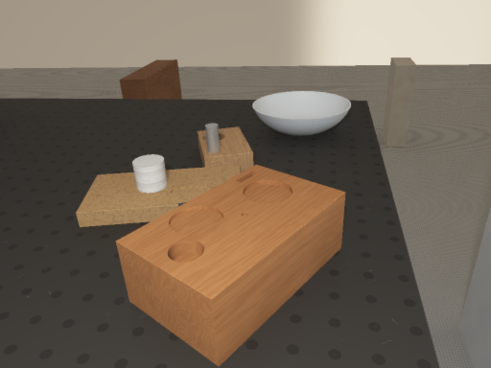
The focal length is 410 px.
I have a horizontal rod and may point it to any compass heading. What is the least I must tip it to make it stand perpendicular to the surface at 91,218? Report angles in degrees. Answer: 0°
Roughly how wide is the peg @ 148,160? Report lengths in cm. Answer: 4 cm
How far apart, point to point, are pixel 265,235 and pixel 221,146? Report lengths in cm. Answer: 33 cm
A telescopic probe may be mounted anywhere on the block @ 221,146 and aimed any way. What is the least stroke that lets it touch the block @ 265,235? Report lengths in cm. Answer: 13 cm
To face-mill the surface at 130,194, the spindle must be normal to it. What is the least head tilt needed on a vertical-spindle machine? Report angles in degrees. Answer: 0°
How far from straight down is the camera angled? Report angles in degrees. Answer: 63°
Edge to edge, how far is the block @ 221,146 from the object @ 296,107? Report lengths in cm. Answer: 5 cm
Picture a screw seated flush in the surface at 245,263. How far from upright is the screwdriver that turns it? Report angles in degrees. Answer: 1°
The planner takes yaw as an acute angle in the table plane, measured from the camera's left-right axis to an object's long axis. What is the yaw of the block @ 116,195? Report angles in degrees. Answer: 4°
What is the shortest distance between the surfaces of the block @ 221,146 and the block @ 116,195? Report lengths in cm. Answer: 1 cm
